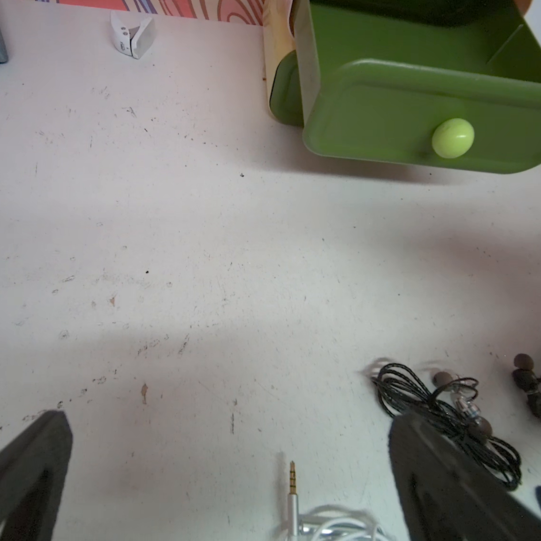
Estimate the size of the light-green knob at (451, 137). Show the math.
Physical size ≈ 2.5 cm
Edges: (439, 125), (466, 152)
Size in pixels = √((466 − 439)² + (152 − 125)²) = 38 px
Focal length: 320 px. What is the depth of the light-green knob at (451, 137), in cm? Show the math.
Distance = focal length × physical size ÷ size in pixels = 320 × 2.5 ÷ 38 = 21.1 cm
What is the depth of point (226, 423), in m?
0.191
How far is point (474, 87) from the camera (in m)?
0.192
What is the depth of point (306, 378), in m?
0.213
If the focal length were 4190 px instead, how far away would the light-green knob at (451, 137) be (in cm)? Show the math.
Distance = focal length × physical size ÷ size in pixels = 4190 × 2.5 ÷ 38 = 275.7 cm
